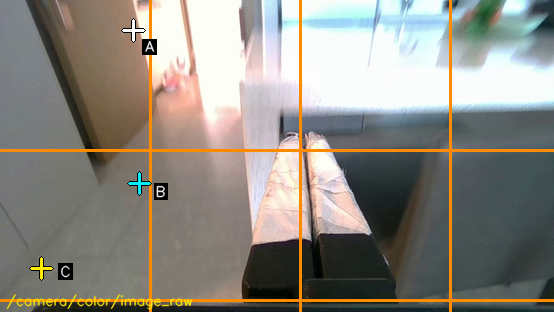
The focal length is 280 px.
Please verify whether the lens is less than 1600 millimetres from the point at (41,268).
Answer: Yes.
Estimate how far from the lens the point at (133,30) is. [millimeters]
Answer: Its depth is about 2378 millimetres.
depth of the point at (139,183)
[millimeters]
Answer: Estimated at 1704 millimetres.
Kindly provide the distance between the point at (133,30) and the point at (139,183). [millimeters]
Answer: I'd say 1464 millimetres.
